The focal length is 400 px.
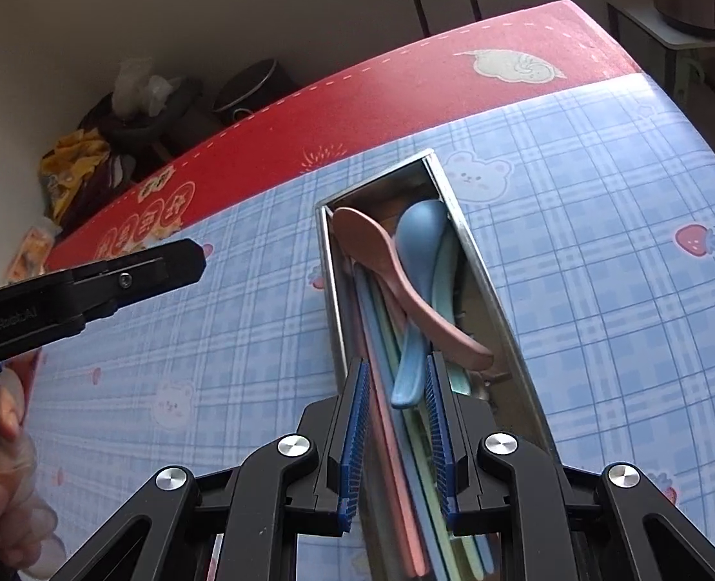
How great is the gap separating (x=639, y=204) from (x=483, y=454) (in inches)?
8.81

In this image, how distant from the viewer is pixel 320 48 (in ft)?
3.509

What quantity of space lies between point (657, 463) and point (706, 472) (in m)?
0.031

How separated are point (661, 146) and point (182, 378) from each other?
0.440 m

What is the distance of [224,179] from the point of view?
477 millimetres

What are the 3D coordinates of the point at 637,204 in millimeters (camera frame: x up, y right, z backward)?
(55, 181, -208)

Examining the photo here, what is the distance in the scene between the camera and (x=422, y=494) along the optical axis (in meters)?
0.193

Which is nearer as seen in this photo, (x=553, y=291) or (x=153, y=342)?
(x=553, y=291)

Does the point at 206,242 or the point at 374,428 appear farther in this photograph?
the point at 206,242

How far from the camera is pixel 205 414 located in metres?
0.299

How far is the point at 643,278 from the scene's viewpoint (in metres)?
0.188

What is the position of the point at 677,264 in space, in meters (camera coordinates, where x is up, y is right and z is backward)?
(0.014, 0.188, -0.179)

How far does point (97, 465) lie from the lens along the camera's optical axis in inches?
13.46

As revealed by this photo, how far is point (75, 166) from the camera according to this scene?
35.47 inches

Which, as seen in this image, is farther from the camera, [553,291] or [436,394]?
[553,291]

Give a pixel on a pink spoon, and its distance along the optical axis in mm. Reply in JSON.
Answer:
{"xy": [394, 267], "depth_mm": 234}

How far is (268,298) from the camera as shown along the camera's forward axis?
0.328 m

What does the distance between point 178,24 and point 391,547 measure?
1.386 metres
